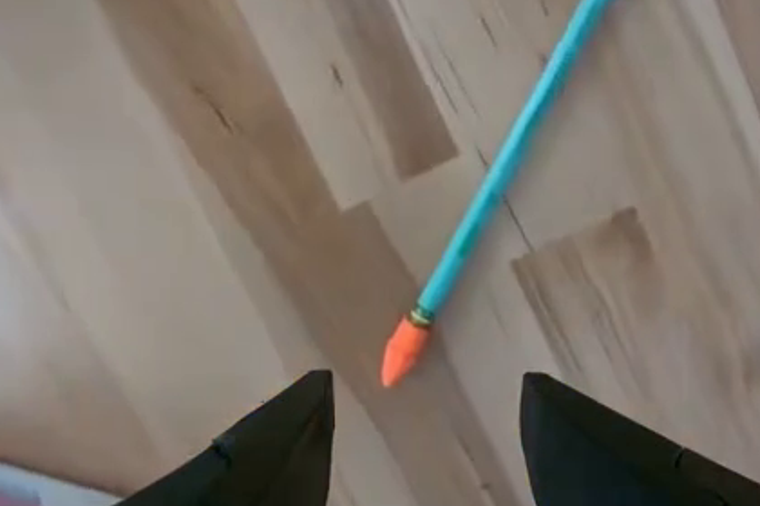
Q1. The blue pencil — how far ahead of the fingertips along the approach axis?
a: 9 cm b: 18 cm
A1. a

